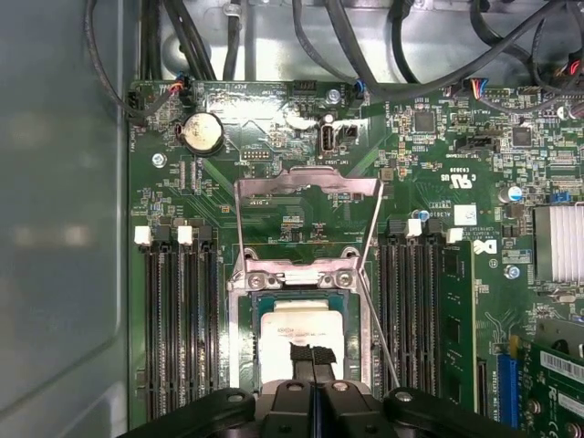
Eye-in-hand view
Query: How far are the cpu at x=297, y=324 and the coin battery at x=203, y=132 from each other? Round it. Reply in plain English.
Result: Taking depth into account, the cpu at x=297, y=324 and the coin battery at x=203, y=132 are 0.11 m apart.
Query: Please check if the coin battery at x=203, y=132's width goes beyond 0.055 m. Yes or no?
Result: No.
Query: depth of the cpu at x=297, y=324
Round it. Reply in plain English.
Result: Seen from the camera, the cpu at x=297, y=324 lies at a depth of 0.19 m.
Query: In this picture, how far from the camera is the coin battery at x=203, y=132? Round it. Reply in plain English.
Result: Relative to the camera, the coin battery at x=203, y=132 sits at a depth of 0.19 m.
